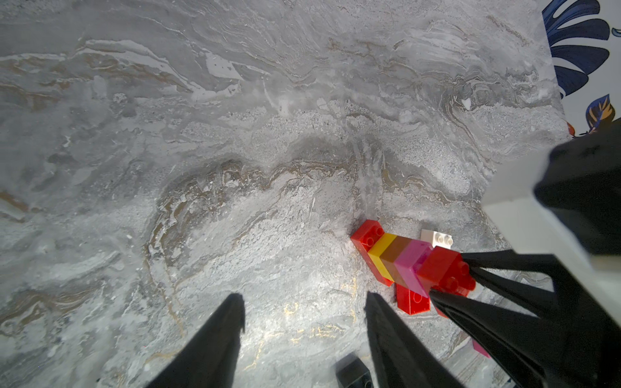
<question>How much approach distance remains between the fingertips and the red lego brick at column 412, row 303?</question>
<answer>Roughly 0.101 m.</answer>
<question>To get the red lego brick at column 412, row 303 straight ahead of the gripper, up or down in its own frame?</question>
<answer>Down.</answer>
